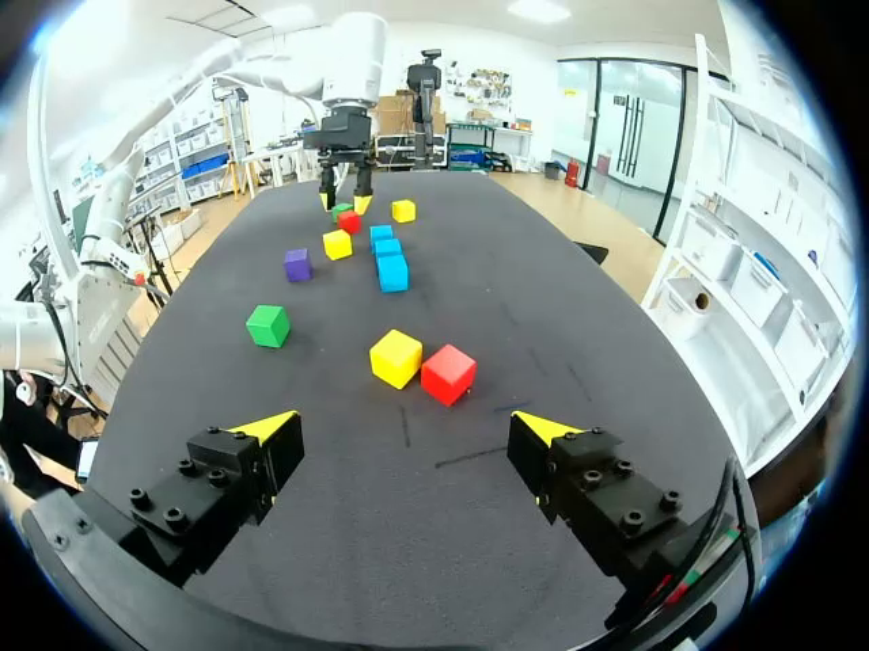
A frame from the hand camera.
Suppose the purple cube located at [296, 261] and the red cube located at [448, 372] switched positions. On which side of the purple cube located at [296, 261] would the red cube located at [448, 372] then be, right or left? left
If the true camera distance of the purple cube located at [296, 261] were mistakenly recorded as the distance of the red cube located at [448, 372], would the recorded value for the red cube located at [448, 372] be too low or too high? too high
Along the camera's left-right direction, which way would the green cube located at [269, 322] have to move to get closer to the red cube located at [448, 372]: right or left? right
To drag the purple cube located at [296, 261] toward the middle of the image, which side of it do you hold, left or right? right
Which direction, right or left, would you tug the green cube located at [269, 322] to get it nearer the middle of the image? right
